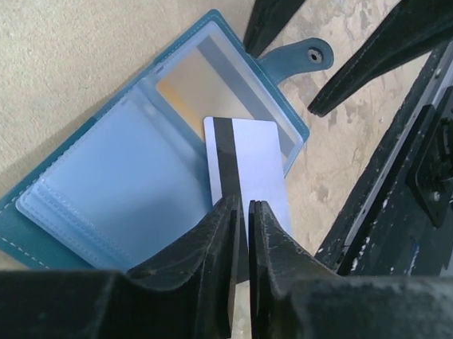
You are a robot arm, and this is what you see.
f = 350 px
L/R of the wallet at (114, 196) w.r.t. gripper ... left
